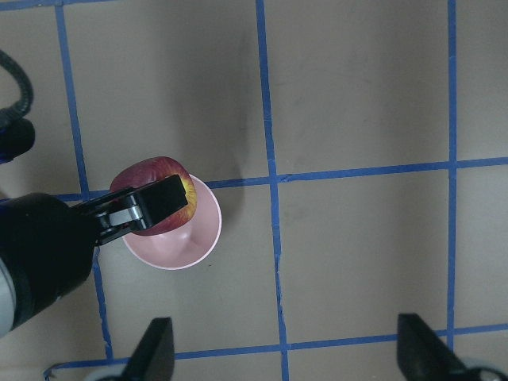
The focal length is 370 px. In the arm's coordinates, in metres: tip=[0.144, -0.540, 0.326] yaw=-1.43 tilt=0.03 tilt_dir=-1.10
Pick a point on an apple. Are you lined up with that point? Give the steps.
Apple: pixel (152, 170)
Spot straight below the gripper: (260, 212)
Error right in the image: about -0.098 m
Error up in the image: about 0.063 m
Image right, in the arm's axes = (cos(yaw), sin(yaw)) = (cos(-1.43), sin(-1.43)) = (0.140, -0.990)
Image up, in the arm's axes = (-sin(yaw), cos(yaw)) = (0.990, 0.140)
Move = error right * image right + error up * image up = -0.098 * (0.140, -0.990) + 0.063 * (0.990, 0.140) = (0.049, 0.106) m
New position = tip + move = (0.144, -0.540) + (0.049, 0.106) = (0.193, -0.434) m
Distance to move = sqrt(0.049^2 + 0.106^2) = 0.117 m
Lined up (within 0.02 m)? 0.117 >= 0.02, so no
